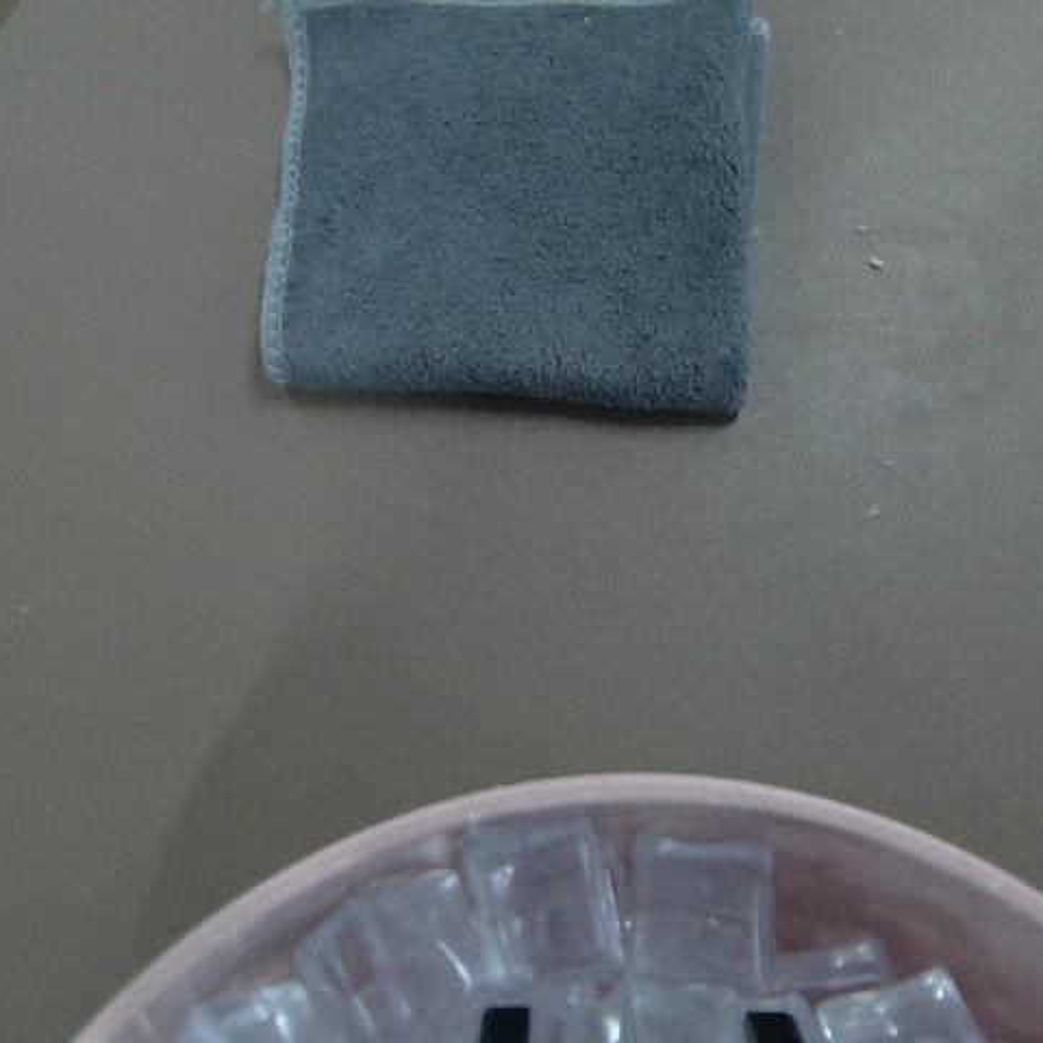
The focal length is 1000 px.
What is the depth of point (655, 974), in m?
0.172
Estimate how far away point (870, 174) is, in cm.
27.5
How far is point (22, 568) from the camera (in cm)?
24.9
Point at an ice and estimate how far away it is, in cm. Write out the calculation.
Position in the image: (924, 1009)
Edges: (822, 1004), (963, 1004)
Size in the image = 963 − 822 = 141 px
Actual size ≈ 2.4 cm
Distance from the camera = focal length × actual size ÷ size in the image = 1000 × 2.4 ÷ 141 = 17.0 cm
